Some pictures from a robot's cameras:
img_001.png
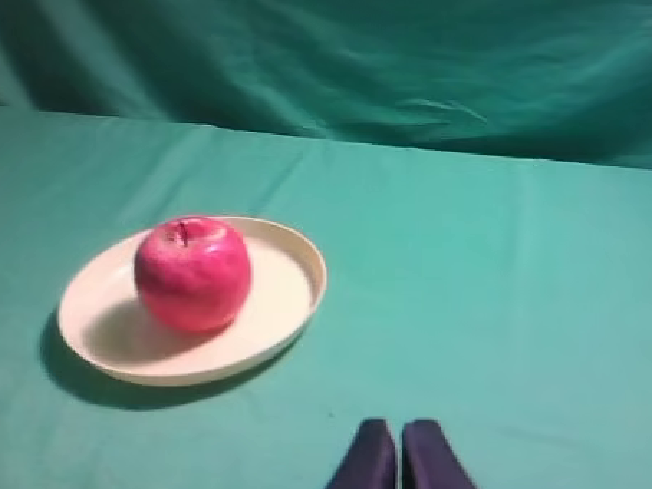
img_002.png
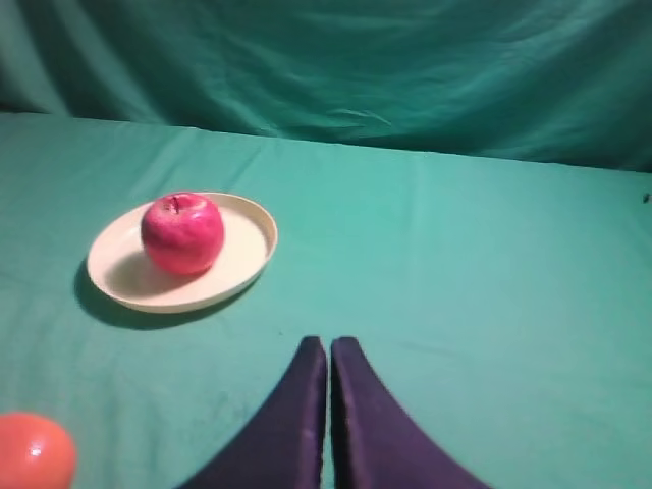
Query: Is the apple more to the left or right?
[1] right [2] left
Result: 2
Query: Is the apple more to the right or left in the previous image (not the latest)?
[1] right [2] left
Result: 2
